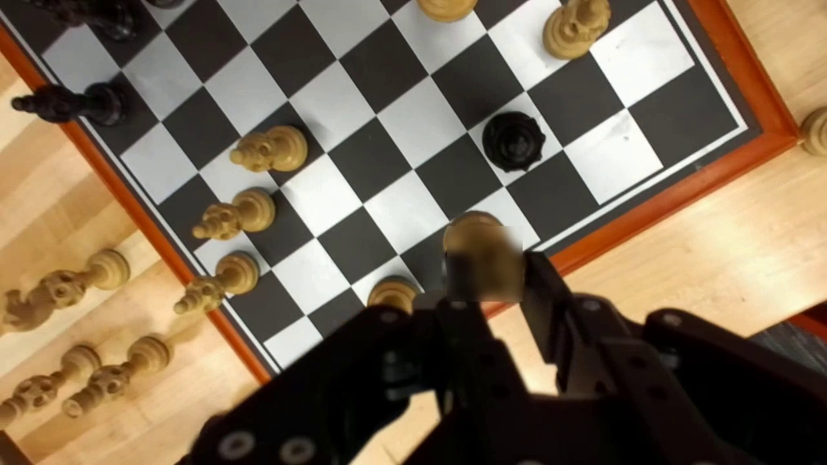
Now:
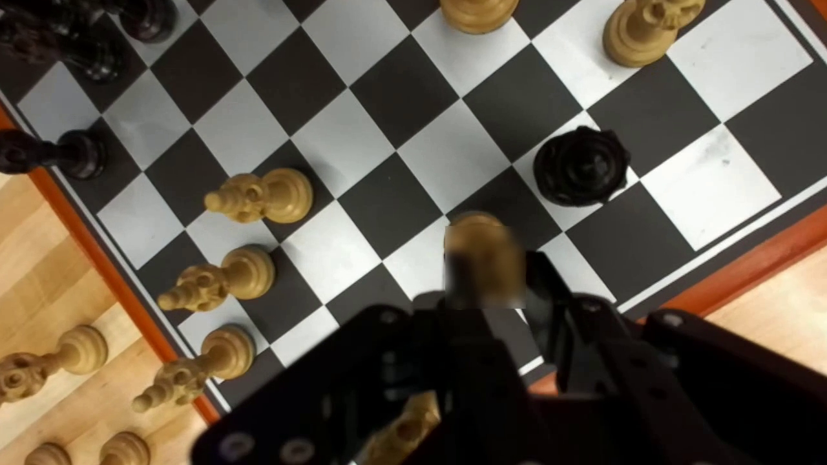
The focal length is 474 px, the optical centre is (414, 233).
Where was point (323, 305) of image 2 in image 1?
[315, 237]
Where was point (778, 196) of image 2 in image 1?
[660, 166]
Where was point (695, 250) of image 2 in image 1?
[599, 204]
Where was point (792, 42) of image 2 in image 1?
[681, 48]
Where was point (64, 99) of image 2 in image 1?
[86, 54]
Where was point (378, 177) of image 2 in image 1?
[361, 137]
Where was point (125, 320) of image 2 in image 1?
[145, 246]
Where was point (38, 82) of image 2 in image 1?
[61, 37]
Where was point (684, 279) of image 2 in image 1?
[590, 225]
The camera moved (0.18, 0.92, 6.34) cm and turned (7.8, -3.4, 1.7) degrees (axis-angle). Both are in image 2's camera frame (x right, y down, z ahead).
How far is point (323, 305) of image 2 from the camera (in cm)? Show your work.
In image 1: (315, 237)
Lens distortion: small
Corrected for the turn = (315, 237) rotated by (-7.8, 3.4, -1.7) degrees = (344, 304)
Disparity in x = 344 - 323 = 21 px
Pixels from centre = 344 - 414 = -70 px
Depth = (focal length × move right - pixels from centre × move ahead) / disparity = (474 × 0.18 - (-70) × 6.34) / 21 = (85.32 - (-443.8)) / 21 = 529.12 / 21 = 25.2 cm
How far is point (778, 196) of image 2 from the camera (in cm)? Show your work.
In image 1: (660, 166)
Lens distortion: small
Corrected for the turn = (660, 166) rotated by (-7.8, 3.4, -1.7) degrees = (693, 222)
Disparity in x = 693 - 778 = -85 px
Pixels from centre = 693 - 414 = 279 px
Depth = (focal length × move right - pixels from centre × move ahead) / disparity = (474 × 0.18 - 279 × 6.34) / (-85) = (85.32 - 1768.86) / (-85) = -1683.54 / (-85) = 19.8 cm
